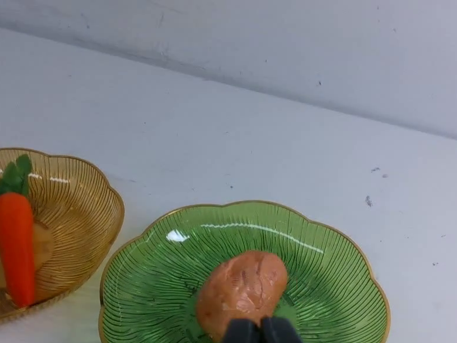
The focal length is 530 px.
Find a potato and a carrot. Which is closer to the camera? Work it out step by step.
Potato: at (244, 285), depth ≈ 44.2 cm
Carrot: at (10, 211), depth ≈ 52.3 cm
Comparison: 44.2 < 52.3
Answer: potato
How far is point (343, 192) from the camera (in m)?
0.654
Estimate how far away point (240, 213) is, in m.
0.551
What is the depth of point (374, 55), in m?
0.748
